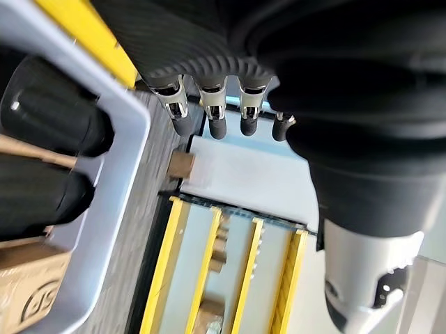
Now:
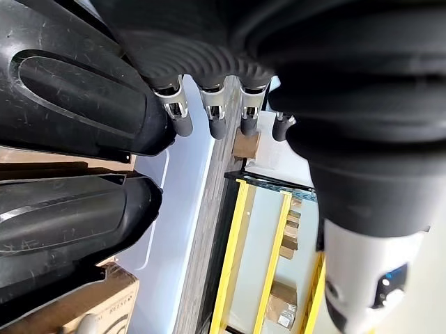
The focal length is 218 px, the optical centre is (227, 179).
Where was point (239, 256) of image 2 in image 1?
[170, 274]
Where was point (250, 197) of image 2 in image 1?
[183, 215]
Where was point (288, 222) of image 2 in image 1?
[217, 237]
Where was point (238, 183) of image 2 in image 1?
[171, 202]
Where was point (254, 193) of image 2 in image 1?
[188, 210]
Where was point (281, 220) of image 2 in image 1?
[210, 236]
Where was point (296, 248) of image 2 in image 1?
[224, 262]
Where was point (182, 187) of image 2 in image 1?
[114, 184]
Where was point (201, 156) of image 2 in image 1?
[134, 159]
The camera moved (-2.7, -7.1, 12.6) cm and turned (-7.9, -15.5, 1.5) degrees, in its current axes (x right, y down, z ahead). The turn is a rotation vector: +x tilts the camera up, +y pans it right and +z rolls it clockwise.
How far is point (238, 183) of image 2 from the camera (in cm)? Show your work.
Match in image 1: (171, 202)
Lens distortion: small
Without the rotation = (171, 202) rotated by (7.9, 15.5, -1.5) degrees = (232, 172)
Parallax in y = 172 − 183 = -11 px
Pixels from centre = 172 − 179 = -7 px
Depth = (focal length × move down − pixels from centre × move ahead) / parallax = (218 × (-7.1) − (-7) × 12.6) / (-11) = (-1547.8 − (-88.2)) / (-11) = -1459.6 / (-11) = 132.7 cm
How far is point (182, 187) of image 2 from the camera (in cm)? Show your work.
Match in image 1: (114, 184)
Lens distortion: small
Without the rotation = (114, 184) rotated by (7.9, 15.5, -1.5) degrees = (181, 157)
Parallax in y = 157 − 187 = -30 px
Pixels from centre = 157 − 179 = -22 px
Depth = (focal length × move down − pixels from centre × move ahead) / parallax = (218 × (-7.1) − (-22) × 12.6) / (-30) = (-1547.8 − (-277.2)) / (-30) = -1270.6 / (-30) = 42.4 cm
